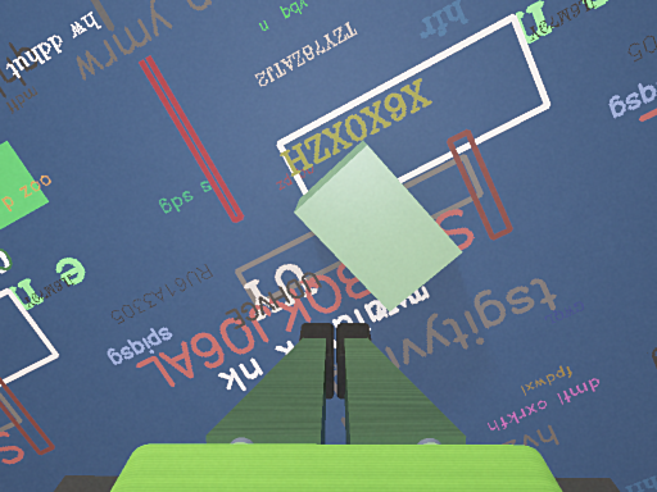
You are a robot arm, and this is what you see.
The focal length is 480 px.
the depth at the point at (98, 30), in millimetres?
Estimated at 265 millimetres.

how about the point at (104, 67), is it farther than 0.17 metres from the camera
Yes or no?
Yes.

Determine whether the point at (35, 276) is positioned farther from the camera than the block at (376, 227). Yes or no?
Yes.

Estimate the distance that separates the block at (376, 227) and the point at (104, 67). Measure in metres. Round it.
Around 0.18 metres, point to point.

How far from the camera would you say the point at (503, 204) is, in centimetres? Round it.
29 centimetres, roughly.

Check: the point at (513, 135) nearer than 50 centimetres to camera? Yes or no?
Yes.

